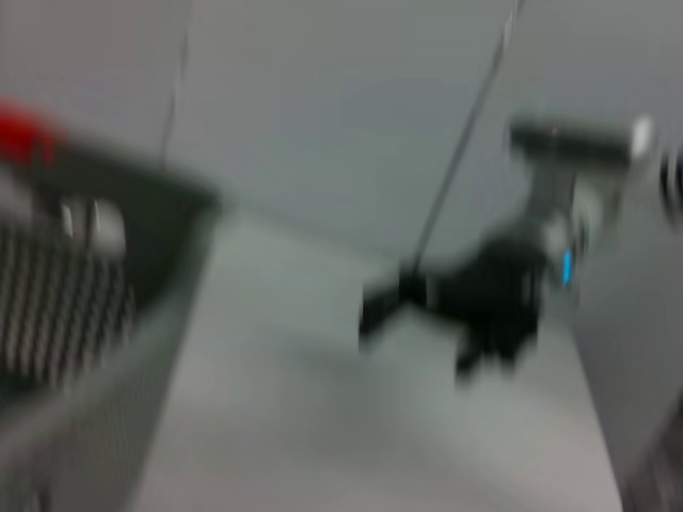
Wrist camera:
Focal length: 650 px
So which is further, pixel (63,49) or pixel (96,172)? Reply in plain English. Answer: Pixel (63,49) is further away.
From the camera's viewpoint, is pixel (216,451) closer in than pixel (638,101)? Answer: Yes
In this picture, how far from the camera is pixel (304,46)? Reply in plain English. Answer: 33.4 inches or so.
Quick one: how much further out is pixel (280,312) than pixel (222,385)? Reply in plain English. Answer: It's 6.2 inches deeper.
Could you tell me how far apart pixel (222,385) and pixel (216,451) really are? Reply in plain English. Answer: Best guess: 3.2 inches.
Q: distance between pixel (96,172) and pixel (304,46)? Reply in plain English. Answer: Close to 21.5 inches.
